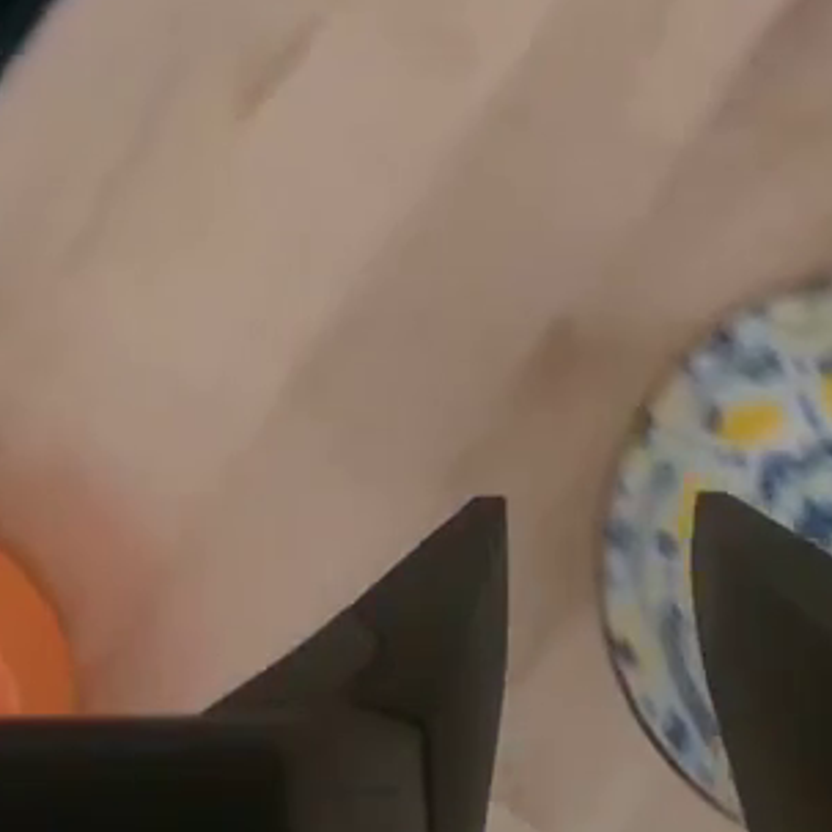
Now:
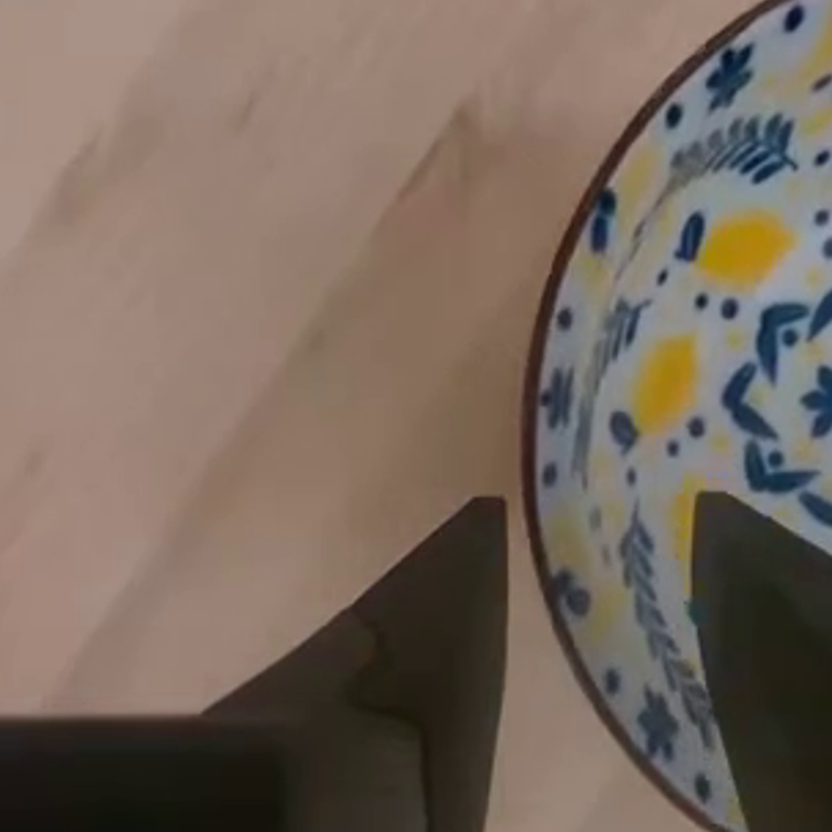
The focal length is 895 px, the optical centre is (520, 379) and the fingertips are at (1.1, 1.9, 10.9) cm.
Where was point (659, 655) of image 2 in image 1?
[680, 688]
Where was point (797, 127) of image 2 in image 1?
[782, 354]
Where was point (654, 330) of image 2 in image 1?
[686, 479]
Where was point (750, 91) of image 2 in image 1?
[752, 332]
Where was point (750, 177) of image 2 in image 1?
[754, 380]
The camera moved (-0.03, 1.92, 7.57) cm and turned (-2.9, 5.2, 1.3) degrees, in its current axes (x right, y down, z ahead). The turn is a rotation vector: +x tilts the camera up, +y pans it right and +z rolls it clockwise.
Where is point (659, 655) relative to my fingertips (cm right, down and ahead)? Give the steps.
Match in image 1: (680, 688)
Lens distortion: small
With the camera's turn undone = (680, 688) rotated by (2.9, -5.2, -1.3) degrees = (602, 632)
Parallax in x = 602 - 659 = -57 px
Pixels from centre = 602 - 520 = 82 px
Depth = (focal length × move right - pixels from centre × move ahead) / parallax = (895 × (-0.03) - 82 × 7.57) / (-57) = (-26.85 - 620.74) / (-57) = -647.59 / (-57) = 11.4 cm
Right of the camera = (x - centre x) × depth / focal length = (659 - 520) × 11.4 / 895 = 1.8 cm
Down from the camera = (y - centre y) × depth / focal length = (655 - 379) × 11.4 / 895 = 3.5 cm
Offset = (right, down, depth) - fingertips = (1.8, 3.5, 11.4) - (1.1, 1.9, 10.9) = (0.7, 1.6, 0.5) cm
If I closed now, would that point be between the fingertips? maybe
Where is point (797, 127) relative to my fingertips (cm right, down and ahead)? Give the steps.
Match in image 1: (782, 354)
Lens distortion: small
With the camera's turn undone = (782, 354) rotated by (2.9, -5.2, -1.3) degrees = (695, 305)
Parallax in y = 305 - 127 = 178 px
Pixels from centre = 305 - 379 = -74 px
Depth = (focal length × move down - pixels from centre × move ahead) / parallax = (895 × 1.92 - (-74) × 7.57) / 178 = (1718.4 - (-560.18)) / 178 = 2278.58 / 178 = 12.8 cm
Right of the camera = (x - centre x) × depth / focal length = (797 - 520) × 12.8 / 895 = 4.0 cm
Down from the camera = (y - centre y) × depth / focal length = (127 - 379) × 12.8 / 895 = -3.6 cm
Offset = (right, down, depth) - fingertips = (4.0, -3.6, 12.8) - (1.1, 1.9, 10.9) = (2.9, -5.5, 1.9) cm
If I closed now, would that point be between the fingertips? no
